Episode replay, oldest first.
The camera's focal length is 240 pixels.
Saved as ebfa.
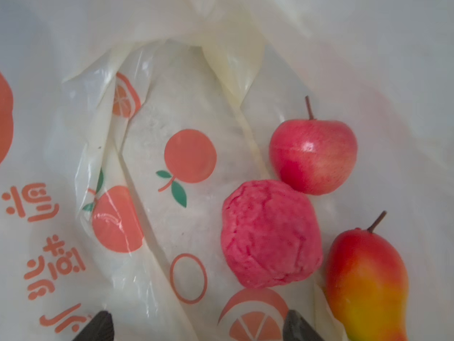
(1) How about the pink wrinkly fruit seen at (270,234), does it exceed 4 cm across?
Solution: yes
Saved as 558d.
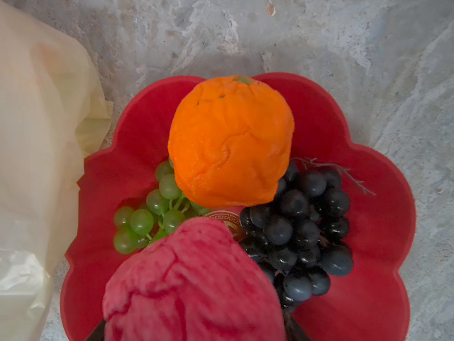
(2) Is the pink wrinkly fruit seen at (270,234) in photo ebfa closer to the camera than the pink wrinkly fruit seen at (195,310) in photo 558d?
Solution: no
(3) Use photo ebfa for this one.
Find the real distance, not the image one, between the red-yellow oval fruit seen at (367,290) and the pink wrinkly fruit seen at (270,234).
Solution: 10.4 cm
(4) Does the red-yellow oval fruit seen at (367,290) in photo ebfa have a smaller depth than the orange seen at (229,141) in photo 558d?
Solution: no
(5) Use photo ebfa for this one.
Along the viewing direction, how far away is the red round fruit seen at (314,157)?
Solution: 19.3 cm
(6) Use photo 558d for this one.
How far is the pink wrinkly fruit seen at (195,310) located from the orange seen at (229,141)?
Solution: 7.3 cm
